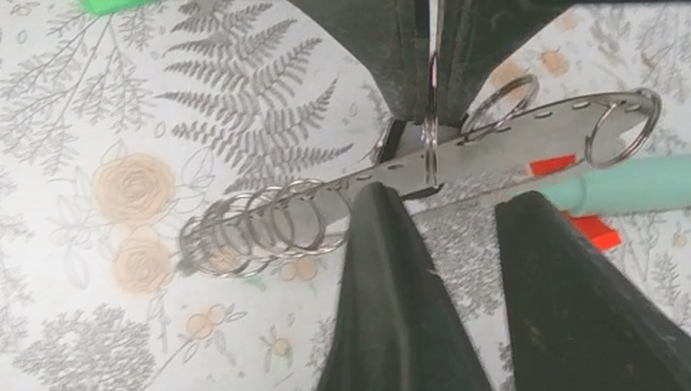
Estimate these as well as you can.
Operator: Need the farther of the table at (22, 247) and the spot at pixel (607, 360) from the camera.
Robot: The table at (22, 247) is the more distant one.
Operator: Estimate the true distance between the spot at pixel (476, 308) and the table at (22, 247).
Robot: About 24 centimetres, straight-line.
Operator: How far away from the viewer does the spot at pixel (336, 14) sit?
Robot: That's 8 centimetres.
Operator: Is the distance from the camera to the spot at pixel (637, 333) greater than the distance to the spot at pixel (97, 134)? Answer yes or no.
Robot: no
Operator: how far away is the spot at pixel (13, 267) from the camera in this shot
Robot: 32 centimetres.
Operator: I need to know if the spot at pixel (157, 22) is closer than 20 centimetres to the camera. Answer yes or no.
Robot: no
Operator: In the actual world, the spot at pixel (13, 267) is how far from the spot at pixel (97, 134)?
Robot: My estimate is 8 centimetres.
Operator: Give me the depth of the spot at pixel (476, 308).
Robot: Maybe 35 centimetres.
